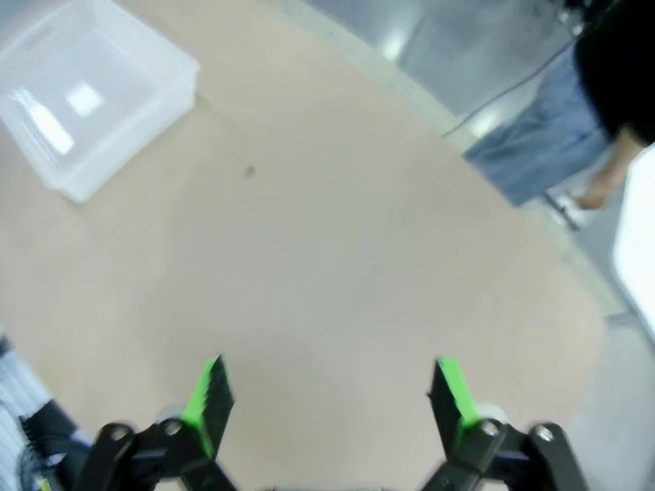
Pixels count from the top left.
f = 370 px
1. What's the z-distance of point (481, 365) from the camera? Give it in cm. Roughly is fine. Just the number.
44
2. Tell me the distance from the viewpoint to point (365, 172). Give it in cm. Roughly is fine. Just the number.
46
3. Tell me by how much point (534, 252) is farther from the camera than point (315, 443). Give it in cm. Roughly is fine. Just the number.
13
4. Tell me how far into the scene point (185, 360) sits, measured from the camera. Give it in cm. Roughly is fine. Just the number.
36
5. At what distance from the camera does point (212, 52) appear? Give it in cm. Roughly is fine. Just the number.
45
